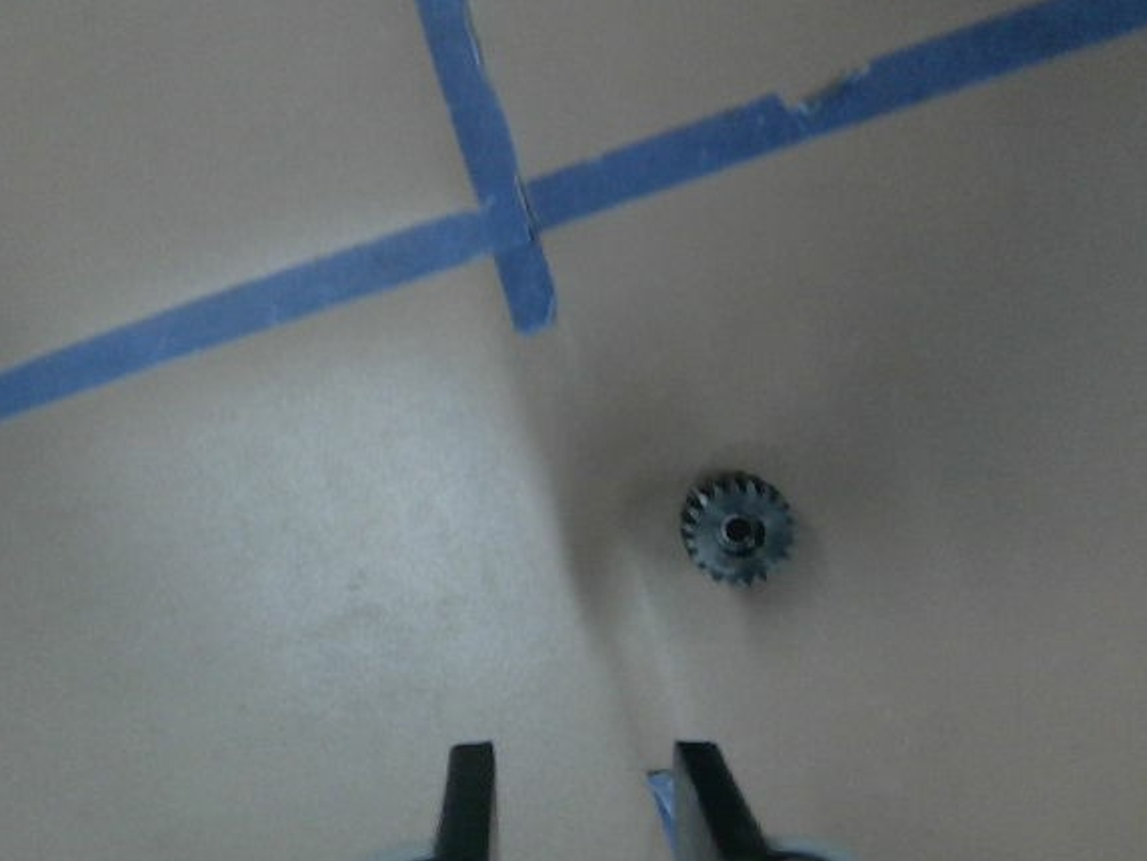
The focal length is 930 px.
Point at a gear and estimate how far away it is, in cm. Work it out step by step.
Location: (735, 519)
Edge pixels: (681, 528), (793, 528)
Apparent size = 793 - 681 = 112 px
Actual size ~ 2.2 cm
Depth = focal length * actual size / apparent size = 930 * 2.2 / 112 = 18.3 cm
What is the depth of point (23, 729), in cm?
22.5
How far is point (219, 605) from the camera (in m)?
0.211
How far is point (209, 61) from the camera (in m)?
0.182
